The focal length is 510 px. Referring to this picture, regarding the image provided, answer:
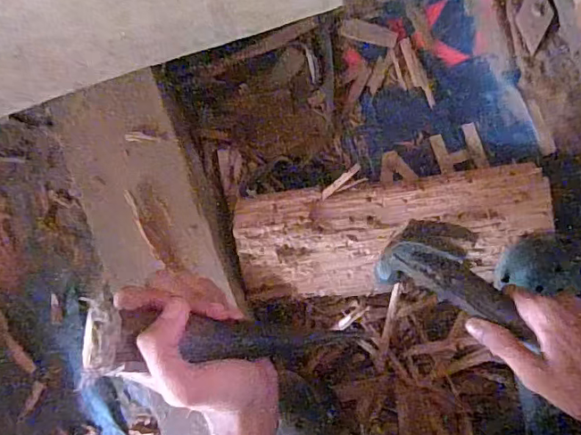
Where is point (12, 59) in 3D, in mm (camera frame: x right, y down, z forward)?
(-228, -130, 427)

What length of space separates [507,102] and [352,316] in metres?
0.268

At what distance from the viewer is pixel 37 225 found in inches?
22.13

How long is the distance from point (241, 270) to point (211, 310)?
18.7 cm

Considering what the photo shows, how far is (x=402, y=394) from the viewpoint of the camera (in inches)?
19.37

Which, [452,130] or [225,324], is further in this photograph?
[452,130]

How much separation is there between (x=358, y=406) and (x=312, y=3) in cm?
38.7

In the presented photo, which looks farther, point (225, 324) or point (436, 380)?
point (436, 380)

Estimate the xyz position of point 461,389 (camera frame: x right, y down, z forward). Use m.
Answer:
(0.165, 0.166, 0.479)

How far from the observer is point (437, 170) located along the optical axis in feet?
1.703

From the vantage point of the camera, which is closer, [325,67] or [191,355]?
[191,355]

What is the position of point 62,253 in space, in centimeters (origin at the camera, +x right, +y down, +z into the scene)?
(-24.6, 3.9, 55.7)

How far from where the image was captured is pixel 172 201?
49.1 centimetres

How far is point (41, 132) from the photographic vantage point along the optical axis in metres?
0.556

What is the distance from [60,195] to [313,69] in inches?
12.00

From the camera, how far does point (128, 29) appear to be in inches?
17.16

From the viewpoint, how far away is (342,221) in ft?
1.565

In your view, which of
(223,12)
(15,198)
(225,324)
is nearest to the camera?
(225,324)

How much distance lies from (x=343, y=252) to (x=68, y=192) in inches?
11.88

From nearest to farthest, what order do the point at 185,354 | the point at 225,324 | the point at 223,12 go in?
the point at 185,354, the point at 225,324, the point at 223,12

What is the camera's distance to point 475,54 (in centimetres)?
51.3

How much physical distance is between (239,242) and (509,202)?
25.4 cm

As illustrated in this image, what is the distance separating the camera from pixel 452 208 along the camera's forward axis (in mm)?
460
